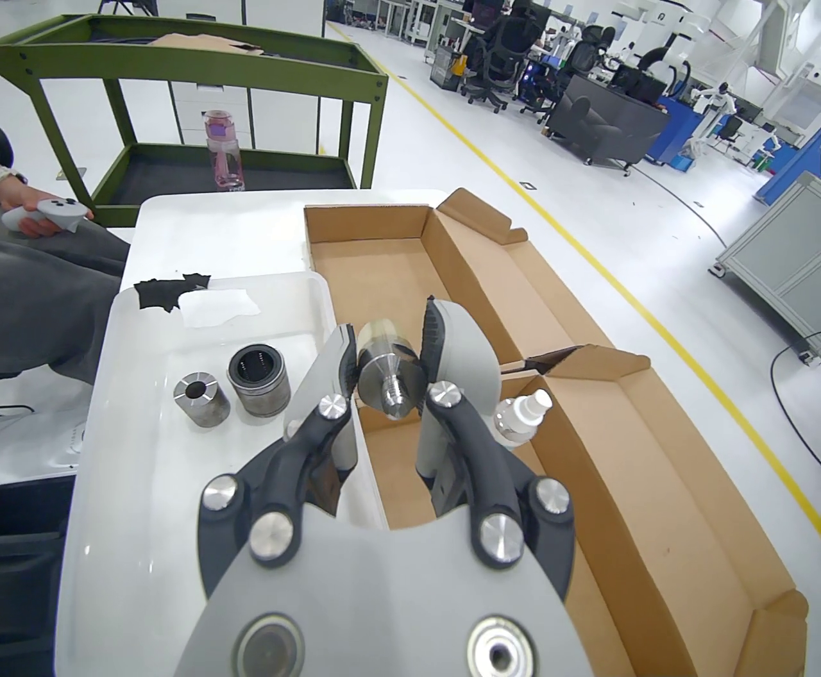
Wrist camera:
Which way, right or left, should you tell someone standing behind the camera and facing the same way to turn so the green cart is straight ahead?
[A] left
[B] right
A
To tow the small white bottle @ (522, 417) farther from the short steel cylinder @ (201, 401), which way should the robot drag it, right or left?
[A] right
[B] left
A
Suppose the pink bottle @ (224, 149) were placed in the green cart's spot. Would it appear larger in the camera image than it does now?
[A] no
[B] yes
B
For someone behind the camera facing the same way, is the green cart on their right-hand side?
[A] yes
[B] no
B
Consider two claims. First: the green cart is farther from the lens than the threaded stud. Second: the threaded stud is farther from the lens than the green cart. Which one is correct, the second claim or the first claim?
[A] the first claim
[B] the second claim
A
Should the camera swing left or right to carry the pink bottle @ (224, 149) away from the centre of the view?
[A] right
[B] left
A
